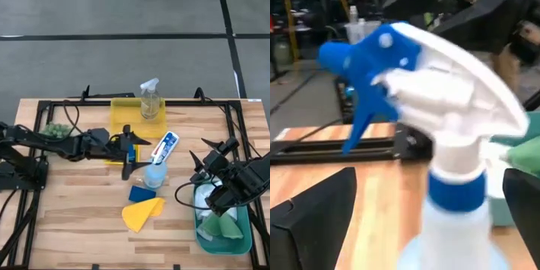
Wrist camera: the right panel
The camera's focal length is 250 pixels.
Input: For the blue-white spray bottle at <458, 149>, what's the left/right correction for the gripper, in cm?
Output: 1.2 cm to the right
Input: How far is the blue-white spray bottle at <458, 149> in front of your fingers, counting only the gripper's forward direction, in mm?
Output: around 6 mm
